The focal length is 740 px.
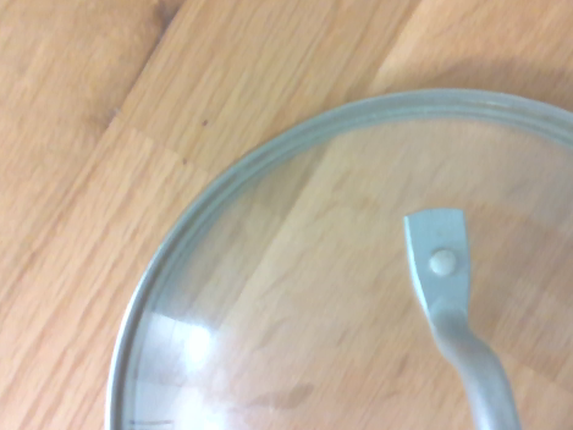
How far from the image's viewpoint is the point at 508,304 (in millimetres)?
190

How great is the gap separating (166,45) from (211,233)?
0.164 ft

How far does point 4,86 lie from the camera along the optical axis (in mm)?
192

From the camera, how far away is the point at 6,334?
191 millimetres

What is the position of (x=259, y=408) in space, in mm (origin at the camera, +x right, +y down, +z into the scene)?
(-7, 49, 189)

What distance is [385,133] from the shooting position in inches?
7.43

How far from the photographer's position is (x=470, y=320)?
0.622ft

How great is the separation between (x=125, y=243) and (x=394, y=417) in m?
0.081

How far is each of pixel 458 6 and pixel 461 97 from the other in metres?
0.024

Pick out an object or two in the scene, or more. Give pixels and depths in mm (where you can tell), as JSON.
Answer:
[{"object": "lid", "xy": [407, 309], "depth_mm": 189}, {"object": "grey metal handle", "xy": [455, 309]}]

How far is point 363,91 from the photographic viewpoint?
190 millimetres

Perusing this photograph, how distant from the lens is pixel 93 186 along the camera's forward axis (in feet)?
0.627

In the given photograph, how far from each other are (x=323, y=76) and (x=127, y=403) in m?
0.096

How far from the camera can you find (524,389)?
0.622ft

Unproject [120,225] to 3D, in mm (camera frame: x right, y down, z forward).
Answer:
(-42, 3, 191)
